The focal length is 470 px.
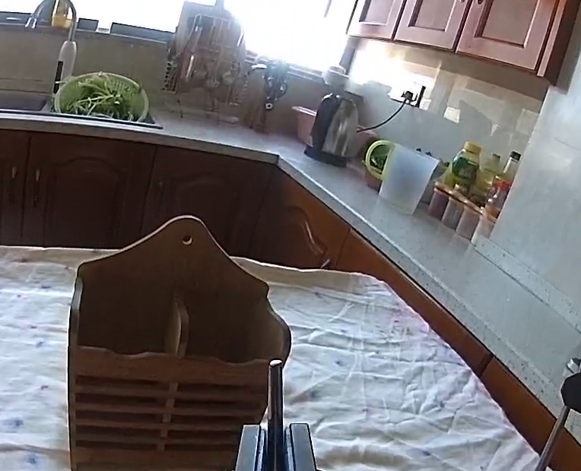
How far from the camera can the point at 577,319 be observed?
0.82 m

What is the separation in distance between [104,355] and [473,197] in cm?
124.1

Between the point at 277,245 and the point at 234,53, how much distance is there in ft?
2.44

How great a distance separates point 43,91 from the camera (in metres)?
1.47

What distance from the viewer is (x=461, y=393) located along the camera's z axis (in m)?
0.55

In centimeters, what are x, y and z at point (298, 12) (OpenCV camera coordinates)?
(4.4, -100.7, 193.9)

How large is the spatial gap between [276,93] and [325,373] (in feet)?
4.44

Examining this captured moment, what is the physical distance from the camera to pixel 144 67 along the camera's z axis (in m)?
1.62

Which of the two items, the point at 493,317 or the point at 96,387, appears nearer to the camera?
the point at 96,387

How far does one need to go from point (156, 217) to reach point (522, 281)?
992 millimetres

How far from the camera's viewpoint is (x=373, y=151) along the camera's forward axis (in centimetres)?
121.5

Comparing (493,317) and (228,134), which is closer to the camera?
(493,317)

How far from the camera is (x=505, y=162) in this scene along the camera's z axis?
4.223 ft

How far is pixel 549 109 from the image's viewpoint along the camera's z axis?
944 mm

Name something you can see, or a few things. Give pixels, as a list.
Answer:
- metal chopstick [275,398]

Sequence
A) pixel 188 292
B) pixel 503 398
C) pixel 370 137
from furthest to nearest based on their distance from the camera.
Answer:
pixel 370 137 → pixel 503 398 → pixel 188 292

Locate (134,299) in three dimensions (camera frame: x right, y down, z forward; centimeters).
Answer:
(-11.0, 4.3, 31.6)

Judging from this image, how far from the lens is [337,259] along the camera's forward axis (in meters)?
1.06
